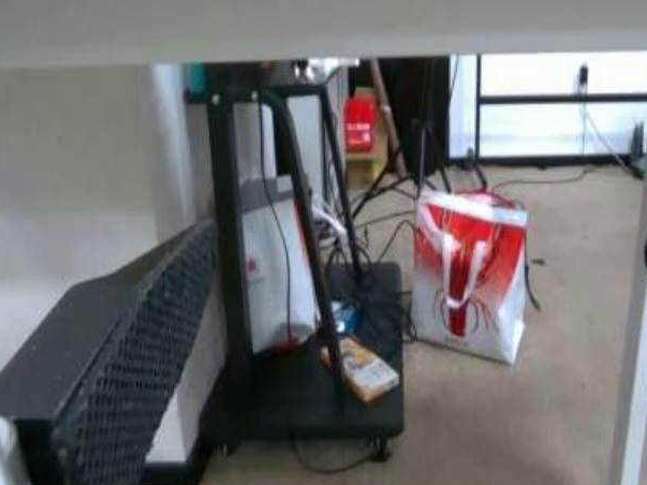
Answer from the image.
> Out of the spot at pixel x=503, y=42 and the spot at pixel x=545, y=197, which one is the farther away? Answer in JSON.
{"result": "spot at pixel x=545, y=197"}
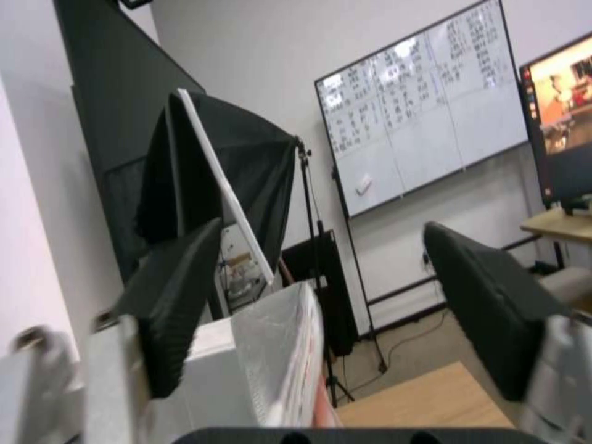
> Out of the spot at pixel x=332, y=26 and the spot at pixel x=105, y=190, which one is the farther away? Answer in JSON.
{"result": "spot at pixel x=332, y=26"}
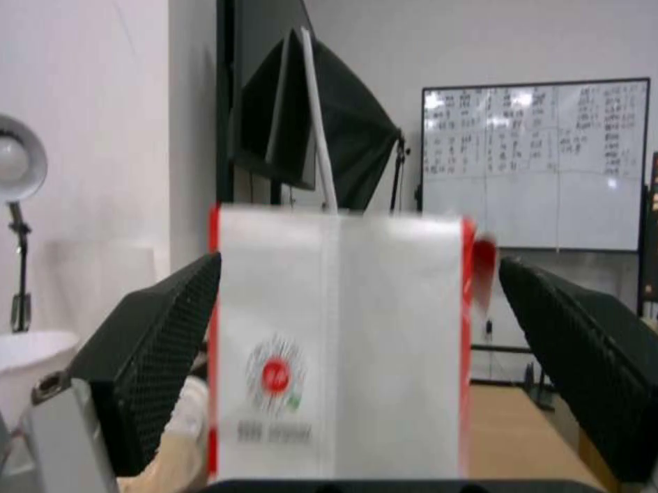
> Out of the spot at pixel x=489, y=178 and the spot at pixel x=210, y=64, which one is the farther away? Answer in JSON.
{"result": "spot at pixel x=489, y=178"}
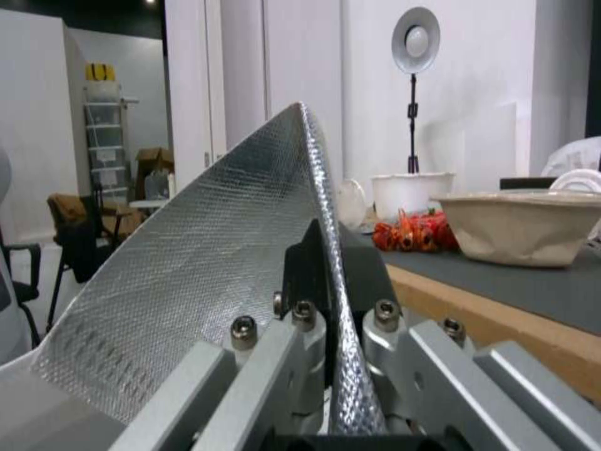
> Out of the spot at pixel x=181, y=146 and the spot at pixel x=369, y=280, which one is the farther away? Answer in JSON.
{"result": "spot at pixel x=181, y=146"}
